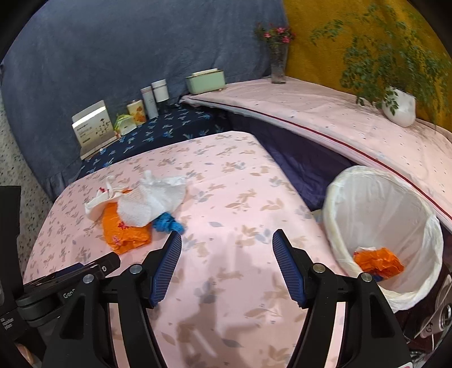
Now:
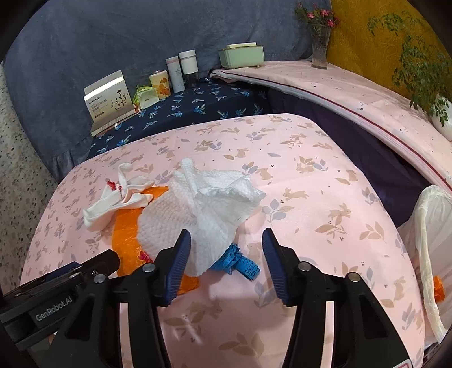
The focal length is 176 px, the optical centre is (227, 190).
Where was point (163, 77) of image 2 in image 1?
[139, 106]
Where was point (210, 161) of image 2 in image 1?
[166, 172]
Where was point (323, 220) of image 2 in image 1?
[233, 200]
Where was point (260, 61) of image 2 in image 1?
[221, 85]
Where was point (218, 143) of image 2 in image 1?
[173, 160]
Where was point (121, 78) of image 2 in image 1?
[103, 108]
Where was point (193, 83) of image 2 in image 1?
[165, 110]
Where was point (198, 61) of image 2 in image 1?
[169, 89]
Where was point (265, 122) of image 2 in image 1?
[210, 140]
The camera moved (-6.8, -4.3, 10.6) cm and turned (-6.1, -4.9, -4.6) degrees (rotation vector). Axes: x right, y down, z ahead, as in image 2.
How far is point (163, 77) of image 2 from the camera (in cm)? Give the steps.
Same point in image 1: (139, 106)
Lens distortion: too large to triangulate
Depth ≈ 63.4 cm
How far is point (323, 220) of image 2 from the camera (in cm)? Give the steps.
Same point in image 1: (233, 200)
Lens distortion: too large to triangulate
Depth ≈ 16.1 cm
